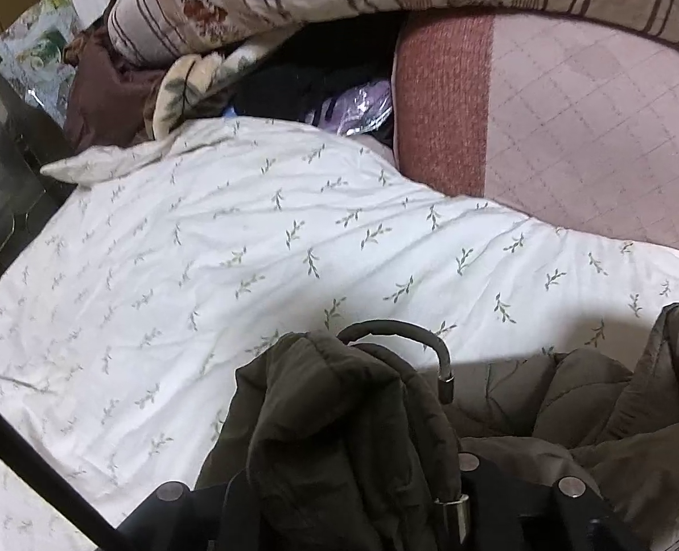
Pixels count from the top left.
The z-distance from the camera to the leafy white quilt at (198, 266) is 30 centimetres.
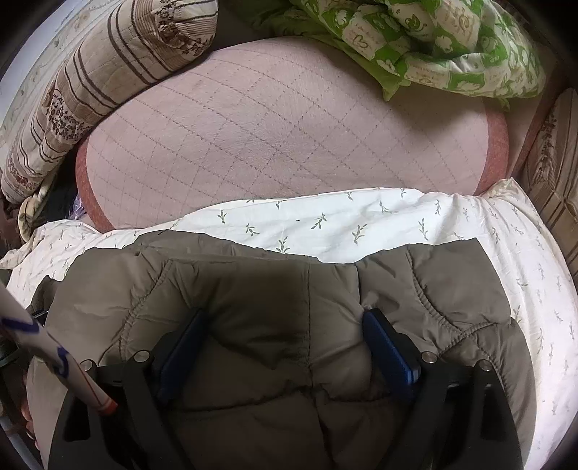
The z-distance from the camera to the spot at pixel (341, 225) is 23 centimetres.
